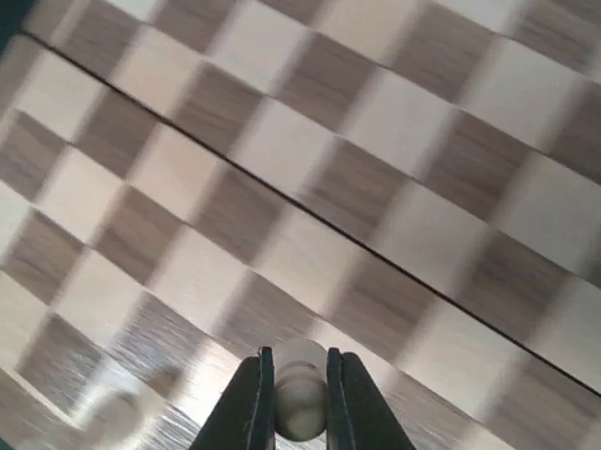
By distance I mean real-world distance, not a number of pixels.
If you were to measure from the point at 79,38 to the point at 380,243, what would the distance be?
5.83 inches

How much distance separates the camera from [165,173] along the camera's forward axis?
0.189 m

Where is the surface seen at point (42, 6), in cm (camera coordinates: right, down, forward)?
(-11.0, -9.3, 20.3)

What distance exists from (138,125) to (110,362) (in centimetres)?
9.3

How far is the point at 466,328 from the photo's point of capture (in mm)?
168

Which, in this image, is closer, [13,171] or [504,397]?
[504,397]

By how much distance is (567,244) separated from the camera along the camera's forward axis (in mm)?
164

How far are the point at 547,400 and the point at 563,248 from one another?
0.049 meters

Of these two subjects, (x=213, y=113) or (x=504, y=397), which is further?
(x=213, y=113)

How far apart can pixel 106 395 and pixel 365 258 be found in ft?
0.367

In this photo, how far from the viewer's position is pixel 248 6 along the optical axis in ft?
0.617

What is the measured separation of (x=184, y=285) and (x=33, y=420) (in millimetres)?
84

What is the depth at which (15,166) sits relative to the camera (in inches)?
7.90

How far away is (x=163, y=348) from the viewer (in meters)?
0.186

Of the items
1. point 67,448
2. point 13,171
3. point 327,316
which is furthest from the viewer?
point 13,171

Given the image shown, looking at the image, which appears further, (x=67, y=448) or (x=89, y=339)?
(x=89, y=339)

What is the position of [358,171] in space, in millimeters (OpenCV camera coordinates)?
(21, -19, 177)

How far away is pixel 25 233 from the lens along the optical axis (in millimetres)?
198

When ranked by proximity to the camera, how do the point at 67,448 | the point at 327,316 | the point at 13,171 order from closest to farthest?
the point at 67,448
the point at 327,316
the point at 13,171

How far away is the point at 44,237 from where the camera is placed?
197 mm

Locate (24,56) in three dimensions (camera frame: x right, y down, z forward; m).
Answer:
(-0.117, -0.072, 0.203)

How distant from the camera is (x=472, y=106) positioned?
172 mm

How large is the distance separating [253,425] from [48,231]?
0.164 metres
